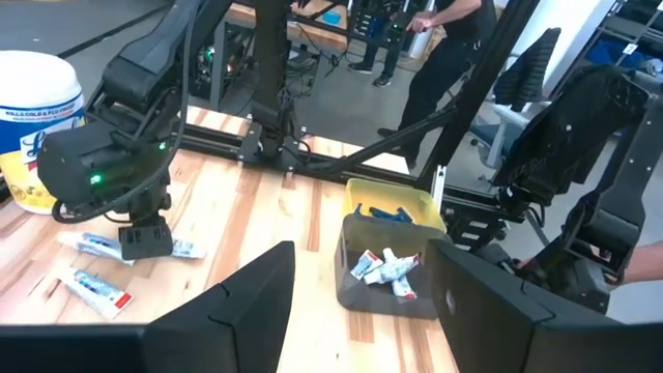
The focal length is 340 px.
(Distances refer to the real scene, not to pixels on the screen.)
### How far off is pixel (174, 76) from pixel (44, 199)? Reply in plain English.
About 12.1 inches, straight-line.

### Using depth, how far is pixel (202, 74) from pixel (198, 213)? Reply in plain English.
Around 85.6 inches, point to point.

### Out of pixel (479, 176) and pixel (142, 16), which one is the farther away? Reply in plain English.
The more distant is pixel (142, 16).

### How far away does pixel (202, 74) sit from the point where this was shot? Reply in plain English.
Depth: 96.0 inches.

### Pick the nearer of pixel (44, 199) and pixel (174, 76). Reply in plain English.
Pixel (174, 76) sits closer.

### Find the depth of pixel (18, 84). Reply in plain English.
It's 15.6 inches away.

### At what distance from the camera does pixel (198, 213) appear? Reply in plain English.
About 23.2 inches from the camera.

